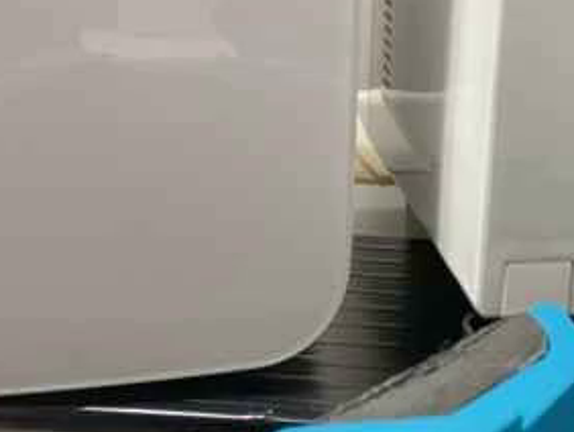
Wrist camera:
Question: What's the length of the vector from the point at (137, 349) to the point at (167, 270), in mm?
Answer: The distance is about 27 millimeters.

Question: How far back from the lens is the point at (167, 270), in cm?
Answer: Somewhere near 26.4 centimeters.

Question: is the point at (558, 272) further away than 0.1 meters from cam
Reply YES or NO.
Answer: YES

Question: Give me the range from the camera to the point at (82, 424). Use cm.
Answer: Its depth is about 27.5 centimeters.

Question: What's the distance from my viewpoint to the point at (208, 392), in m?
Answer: Its depth is about 0.278 meters.

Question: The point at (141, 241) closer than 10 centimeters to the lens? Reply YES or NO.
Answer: NO

